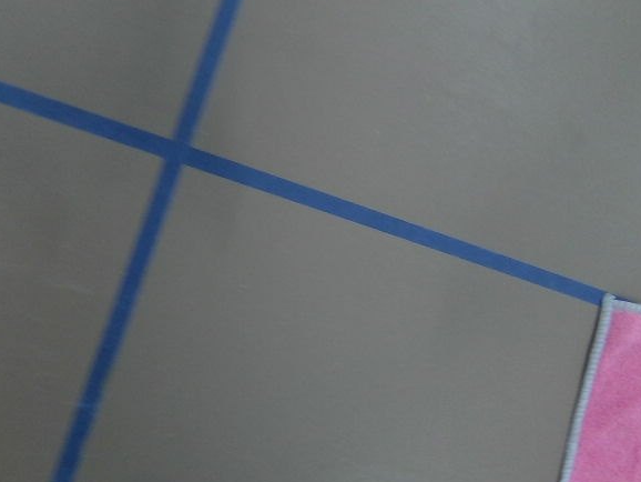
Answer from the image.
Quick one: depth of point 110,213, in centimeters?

about 26.4 centimeters

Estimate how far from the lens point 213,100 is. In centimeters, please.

about 27.5 centimeters

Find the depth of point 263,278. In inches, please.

about 11.1 inches

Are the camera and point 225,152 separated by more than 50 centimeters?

no

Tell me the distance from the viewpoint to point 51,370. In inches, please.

about 10.2 inches

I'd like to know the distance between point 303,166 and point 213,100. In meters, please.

about 0.059 meters

